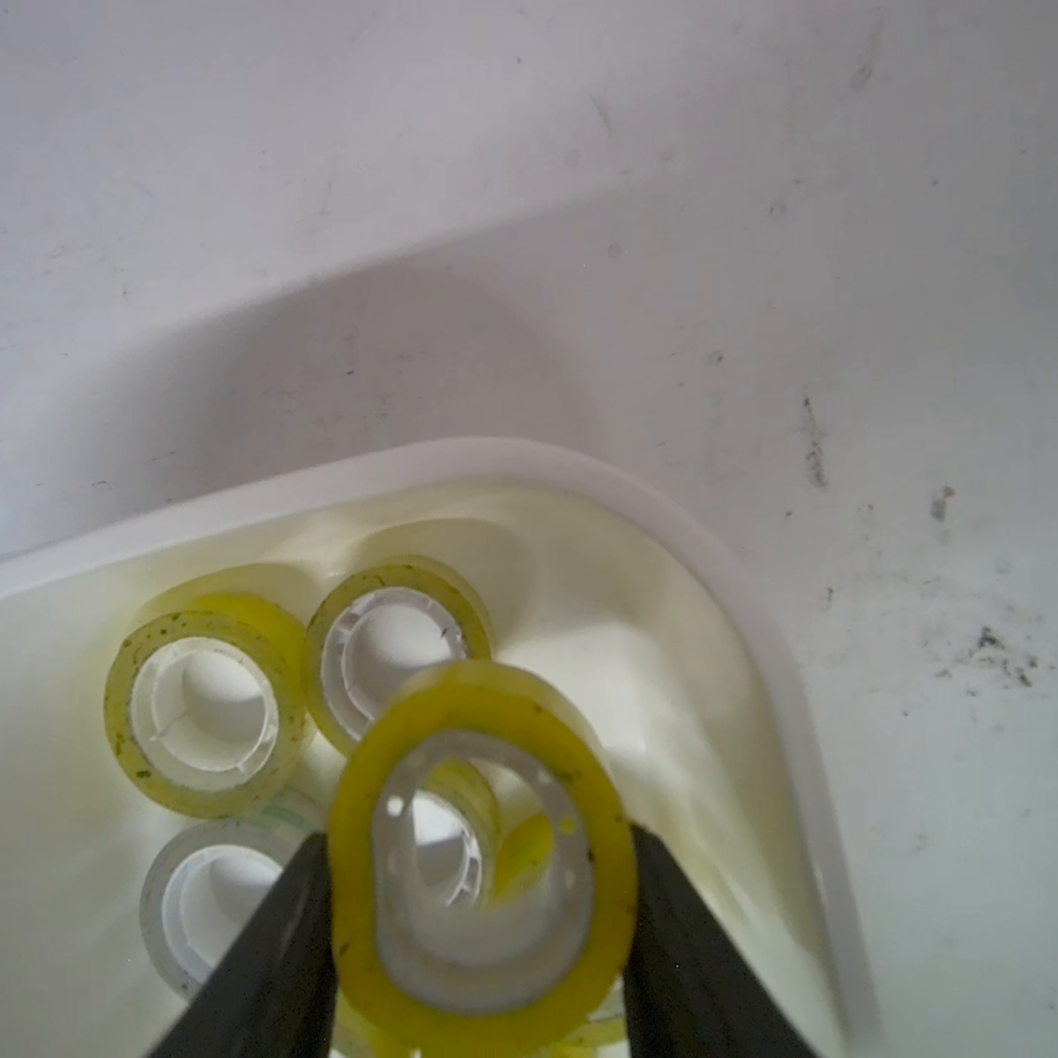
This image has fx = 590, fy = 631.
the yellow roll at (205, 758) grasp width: 5 centimeters
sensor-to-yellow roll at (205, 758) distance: 15 centimeters
